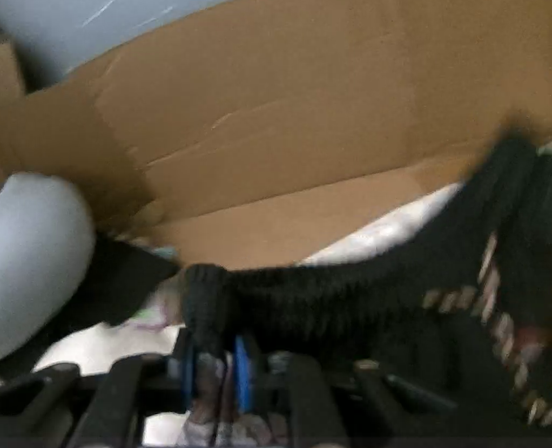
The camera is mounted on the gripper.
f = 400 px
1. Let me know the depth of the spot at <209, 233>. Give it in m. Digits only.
0.429
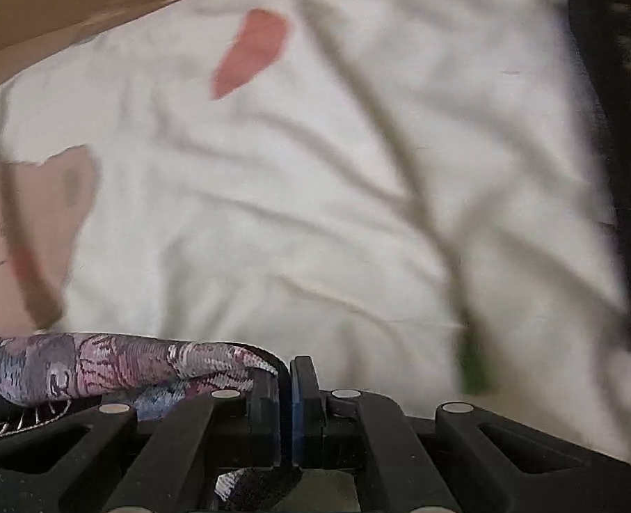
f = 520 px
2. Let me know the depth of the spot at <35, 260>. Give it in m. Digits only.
0.334
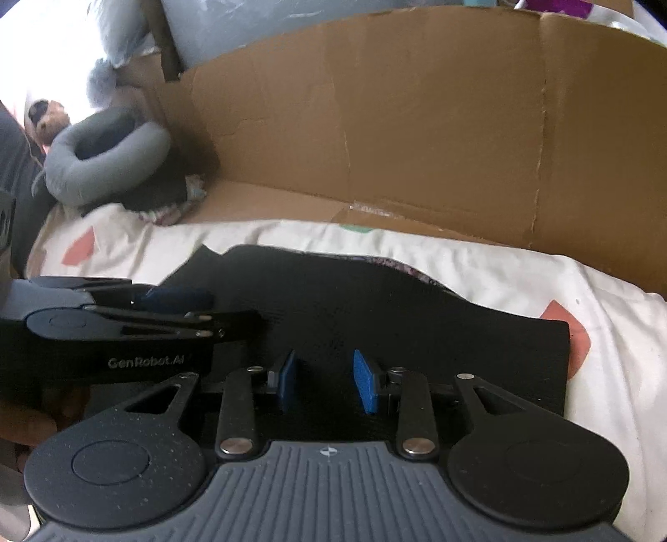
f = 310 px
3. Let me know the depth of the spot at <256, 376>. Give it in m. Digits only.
0.093
